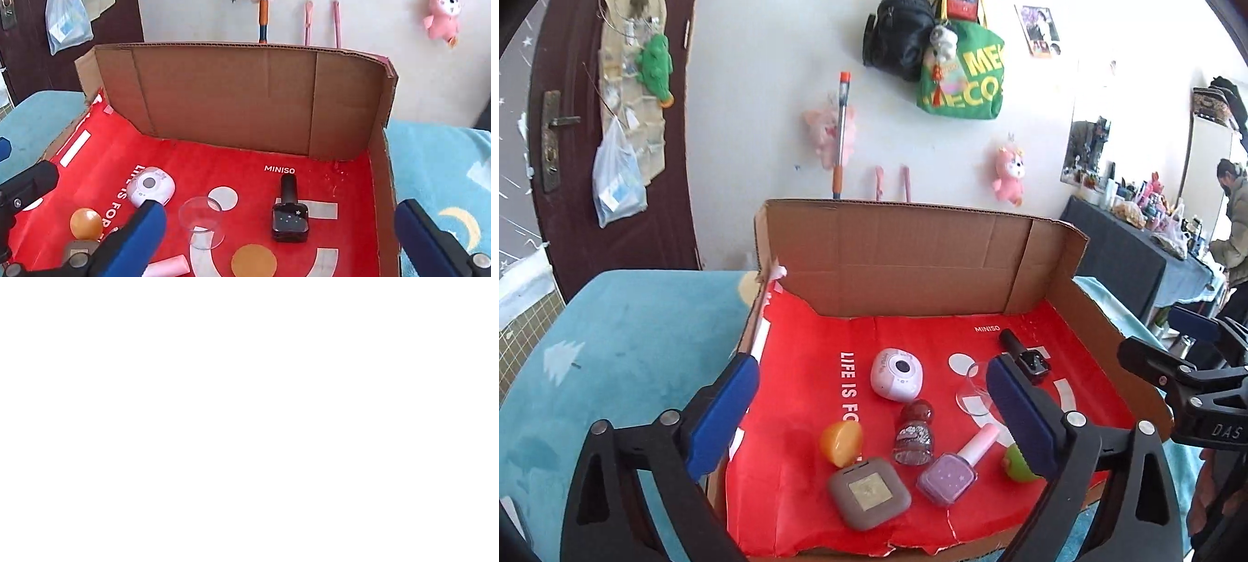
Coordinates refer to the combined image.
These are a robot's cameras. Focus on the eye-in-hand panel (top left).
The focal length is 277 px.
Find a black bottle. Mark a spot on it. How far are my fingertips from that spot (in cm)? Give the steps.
Where the fingertips would meet: at (281, 199), depth ≈ 12.9 cm
Black bottle: at (290, 211), depth ≈ 25.1 cm
Forward = object depth − fingertip depth = 25.1 − 12.9 = 12.2 cm
Right of the fingertips ≈ 0.9 cm
Down from the fingertips ≈ 4.7 cm
Distance = √(forward² + right² + down²) = √(12.2² + 0.9² + 4.7²) = 13.1 cm
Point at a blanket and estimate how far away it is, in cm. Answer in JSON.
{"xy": [459, 193], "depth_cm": 28.9}
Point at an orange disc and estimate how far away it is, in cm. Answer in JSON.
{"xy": [254, 263], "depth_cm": 20.8}
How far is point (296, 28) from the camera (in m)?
1.16
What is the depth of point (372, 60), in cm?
24.3
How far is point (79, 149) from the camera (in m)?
0.28
